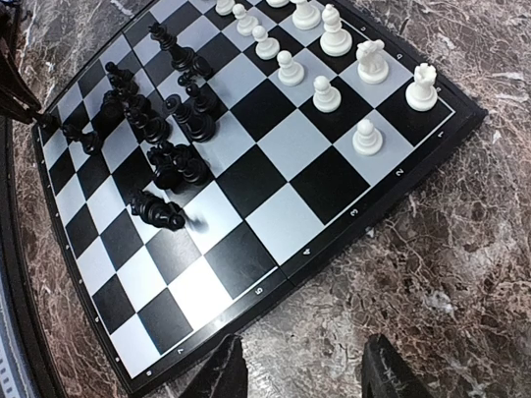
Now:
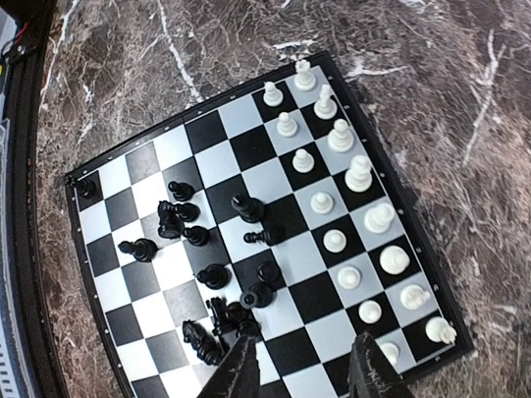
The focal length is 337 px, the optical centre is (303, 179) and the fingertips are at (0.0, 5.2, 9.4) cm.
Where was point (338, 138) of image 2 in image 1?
out of view
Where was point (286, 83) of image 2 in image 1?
out of view
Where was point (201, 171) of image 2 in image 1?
[139, 56]
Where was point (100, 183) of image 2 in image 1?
[59, 115]
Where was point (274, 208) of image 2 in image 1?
[205, 51]
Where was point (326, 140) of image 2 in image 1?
out of view
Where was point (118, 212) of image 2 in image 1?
[72, 125]
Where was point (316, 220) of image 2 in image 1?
[247, 42]
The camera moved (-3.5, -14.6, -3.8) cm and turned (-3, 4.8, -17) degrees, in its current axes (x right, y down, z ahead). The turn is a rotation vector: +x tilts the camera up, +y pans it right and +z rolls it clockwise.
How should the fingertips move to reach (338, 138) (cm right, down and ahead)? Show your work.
In image 1: out of view, so can't triangulate
Depth by eye ~ 25.4 cm
Right of the camera = (x - centre x) * depth / focal length = (338 - 303) * 25.4 / 337 = 2.6 cm
Down from the camera = (y - centre y) * depth / focal length = (138 - 179) * 25.4 / 337 = -3.1 cm
From the fingertips = (right, down, depth) - fingertips = (2.6, -3.1, 25.4) - (0.0, 5.2, 9.4) = (2.6, -8.3, 16.0) cm
Between the fingers? no
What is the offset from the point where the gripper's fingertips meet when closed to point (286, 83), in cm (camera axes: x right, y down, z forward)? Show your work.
In image 1: out of view, so can't triangulate
Depth by eye ~ 28.2 cm
Right of the camera ~ -1.5 cm
Down from the camera ~ -8.3 cm
From the fingertips = (right, down, depth) - fingertips = (-1.5, -8.3, 28.2) - (0.0, 5.2, 9.4) = (-1.5, -13.5, 18.8) cm
Between the fingers? no
